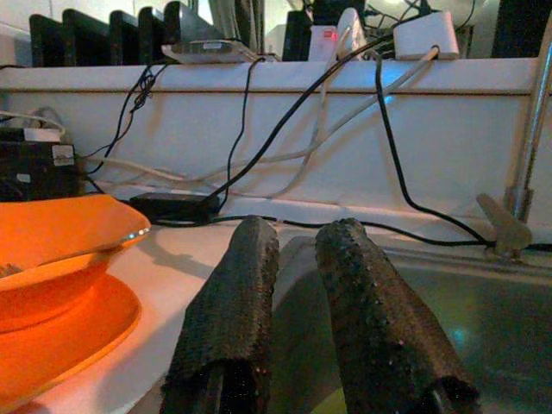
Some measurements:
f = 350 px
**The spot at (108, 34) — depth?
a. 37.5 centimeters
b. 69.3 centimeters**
b.

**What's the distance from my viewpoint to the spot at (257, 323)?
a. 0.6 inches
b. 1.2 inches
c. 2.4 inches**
c.

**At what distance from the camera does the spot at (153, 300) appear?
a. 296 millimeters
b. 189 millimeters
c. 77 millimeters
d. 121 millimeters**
a.

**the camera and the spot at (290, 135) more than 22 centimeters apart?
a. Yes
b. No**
a.

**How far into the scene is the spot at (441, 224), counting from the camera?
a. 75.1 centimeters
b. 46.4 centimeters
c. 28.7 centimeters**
b.

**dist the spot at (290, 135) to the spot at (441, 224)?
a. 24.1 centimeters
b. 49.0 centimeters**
a.

